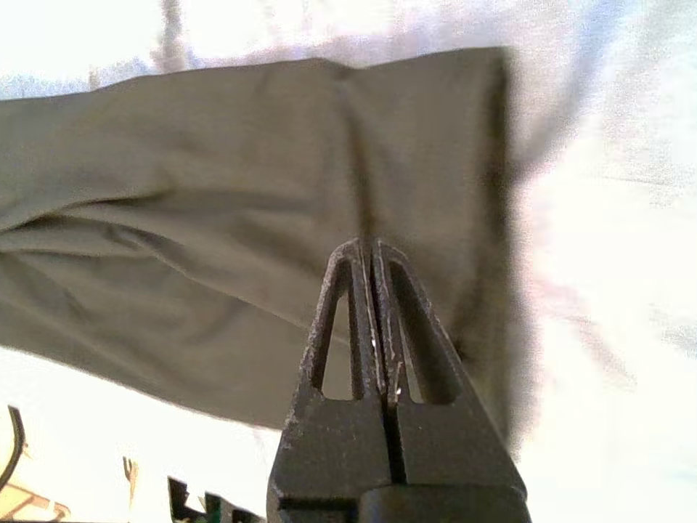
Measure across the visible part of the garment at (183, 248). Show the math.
Actual size ≈ 20.6 cm
Edges: (181, 73), (185, 405)
Size in the image = √((185 − 181)² + (405 − 73)²) = 332 px
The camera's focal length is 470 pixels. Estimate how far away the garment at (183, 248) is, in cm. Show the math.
Distance = focal length × actual size / size in the image = 470 × 20.6 / 332 = 29.2 cm
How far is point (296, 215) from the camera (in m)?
0.243
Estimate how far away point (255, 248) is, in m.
0.252
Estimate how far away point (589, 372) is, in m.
0.218
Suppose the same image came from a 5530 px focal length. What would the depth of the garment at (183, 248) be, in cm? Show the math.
Distance = focal length × actual size / size in the image = 5530 × 20.6 / 332 = 343.1 cm
